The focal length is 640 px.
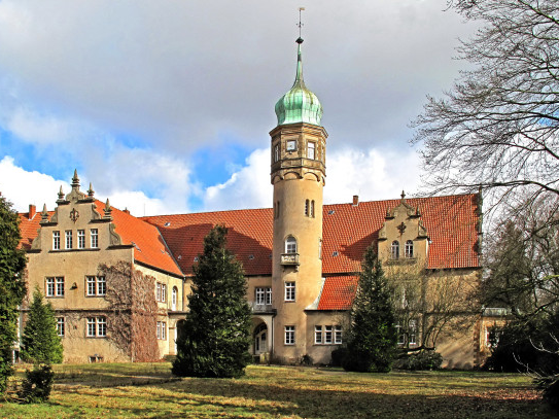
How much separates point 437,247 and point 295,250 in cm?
864

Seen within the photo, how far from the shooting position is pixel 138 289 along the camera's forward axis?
36636 millimetres

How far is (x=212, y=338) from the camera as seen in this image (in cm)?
2385

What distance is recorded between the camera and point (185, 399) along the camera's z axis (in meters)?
15.9

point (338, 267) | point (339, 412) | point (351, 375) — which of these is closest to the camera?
point (339, 412)

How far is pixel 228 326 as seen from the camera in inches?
950

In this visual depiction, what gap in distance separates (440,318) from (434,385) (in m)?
12.1

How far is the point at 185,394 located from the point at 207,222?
96.0 feet

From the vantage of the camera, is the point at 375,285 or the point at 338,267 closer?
the point at 375,285

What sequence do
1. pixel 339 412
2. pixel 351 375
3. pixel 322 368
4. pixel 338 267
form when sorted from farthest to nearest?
pixel 338 267, pixel 322 368, pixel 351 375, pixel 339 412

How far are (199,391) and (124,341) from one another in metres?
19.3

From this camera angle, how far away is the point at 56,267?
124ft

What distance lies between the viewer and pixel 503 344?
28.2 metres

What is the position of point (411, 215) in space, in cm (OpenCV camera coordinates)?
(803, 38, 3906)

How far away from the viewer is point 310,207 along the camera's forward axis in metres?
39.7

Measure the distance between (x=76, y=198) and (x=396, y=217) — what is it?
63.7 ft

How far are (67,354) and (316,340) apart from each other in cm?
1456

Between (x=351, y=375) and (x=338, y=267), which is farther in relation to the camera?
(x=338, y=267)

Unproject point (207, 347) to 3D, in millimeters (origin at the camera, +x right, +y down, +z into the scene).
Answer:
(-2686, 5141, 23801)

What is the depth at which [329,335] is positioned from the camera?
38.3 meters

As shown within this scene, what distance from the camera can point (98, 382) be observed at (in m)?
20.6

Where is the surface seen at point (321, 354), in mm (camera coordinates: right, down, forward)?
(2511, 8641, 38091)
